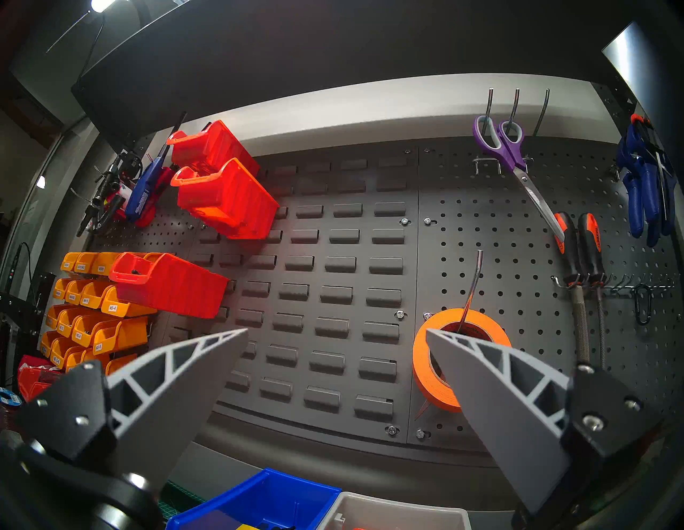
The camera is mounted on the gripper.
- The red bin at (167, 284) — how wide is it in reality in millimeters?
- 78 mm
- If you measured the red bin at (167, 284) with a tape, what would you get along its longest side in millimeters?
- 177 mm
